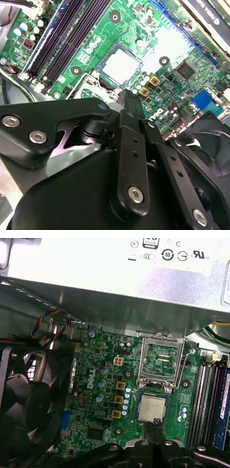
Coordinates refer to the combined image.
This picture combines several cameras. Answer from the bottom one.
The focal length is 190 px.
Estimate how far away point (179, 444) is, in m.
0.115
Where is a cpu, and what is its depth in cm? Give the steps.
Pixel: (151, 407)
Opposite edges: (138, 407), (164, 411)
Size in pixels = sqrt((164 - 138)**2 + (411 - 407)**2) = 26 px
True size ~ 3.4 cm
Distance from the camera = focal length * true size / size in pixels = 190 * 3.4 / 26 = 24.8 cm
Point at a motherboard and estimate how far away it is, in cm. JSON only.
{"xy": [99, 395], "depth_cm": 24.2}
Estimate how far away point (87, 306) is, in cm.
15.0
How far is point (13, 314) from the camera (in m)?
0.149
